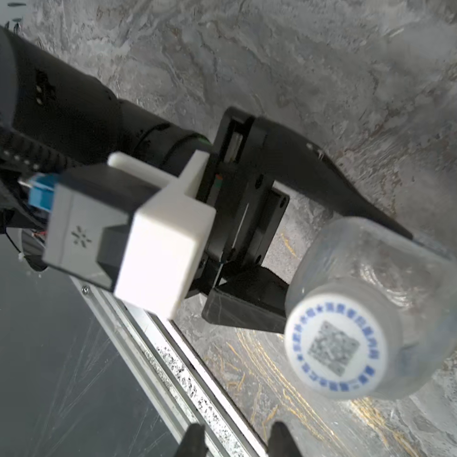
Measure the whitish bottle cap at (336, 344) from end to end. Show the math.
Actual size: about 3.3 cm
Edges: (302, 381), (383, 296)
Size in the image = sqrt((383 - 302)^2 + (381 - 296)^2) = 117 px
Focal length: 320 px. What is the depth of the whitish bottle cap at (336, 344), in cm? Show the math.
Depth = focal length * actual size / size in the image = 320 * 3.3 / 117 = 9.0 cm
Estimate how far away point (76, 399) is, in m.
0.443
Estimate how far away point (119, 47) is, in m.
0.403
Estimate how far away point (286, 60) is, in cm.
30.1
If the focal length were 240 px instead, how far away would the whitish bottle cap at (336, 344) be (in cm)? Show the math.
Depth = focal length * actual size / size in the image = 240 * 3.3 / 117 = 6.8 cm
